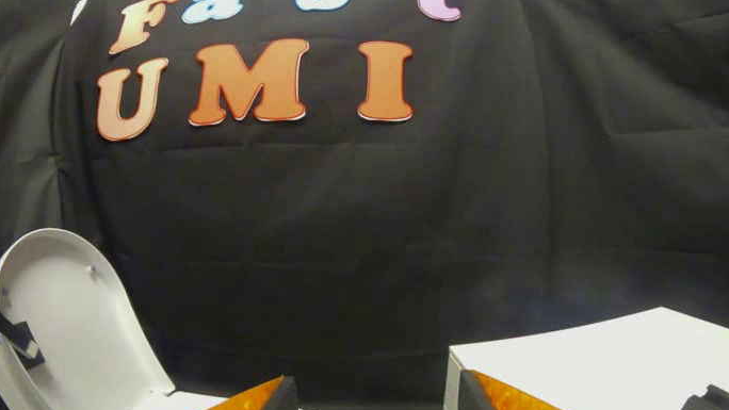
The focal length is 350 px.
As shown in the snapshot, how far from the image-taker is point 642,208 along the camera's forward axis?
751 mm

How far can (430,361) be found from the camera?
3.442ft

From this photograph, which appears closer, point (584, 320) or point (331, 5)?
point (584, 320)

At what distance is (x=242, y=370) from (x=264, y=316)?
0.274m

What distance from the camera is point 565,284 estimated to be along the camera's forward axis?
97.2cm

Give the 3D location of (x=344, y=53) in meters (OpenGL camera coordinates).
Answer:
(-0.069, 0.575, -1.052)

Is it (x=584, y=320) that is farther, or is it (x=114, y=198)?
(x=114, y=198)

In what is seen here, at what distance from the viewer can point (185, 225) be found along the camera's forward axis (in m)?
1.044

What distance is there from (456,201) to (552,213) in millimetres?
331

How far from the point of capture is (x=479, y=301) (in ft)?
3.456

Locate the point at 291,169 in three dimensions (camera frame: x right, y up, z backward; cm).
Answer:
(-22.3, 12.6, -105.0)

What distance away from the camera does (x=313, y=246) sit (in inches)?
41.38

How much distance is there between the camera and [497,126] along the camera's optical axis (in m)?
1.054

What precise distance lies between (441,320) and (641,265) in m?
0.663

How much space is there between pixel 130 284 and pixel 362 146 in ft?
3.341

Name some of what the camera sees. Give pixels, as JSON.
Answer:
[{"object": "cabinet", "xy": [627, 377]}]

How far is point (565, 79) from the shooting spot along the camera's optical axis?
3.135 ft

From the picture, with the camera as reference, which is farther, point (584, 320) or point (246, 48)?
point (246, 48)
